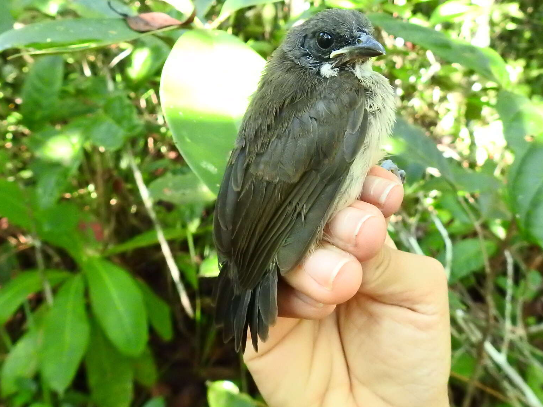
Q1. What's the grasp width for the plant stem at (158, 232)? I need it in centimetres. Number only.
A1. 0.5

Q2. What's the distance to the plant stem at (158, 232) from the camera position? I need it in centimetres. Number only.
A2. 40.9

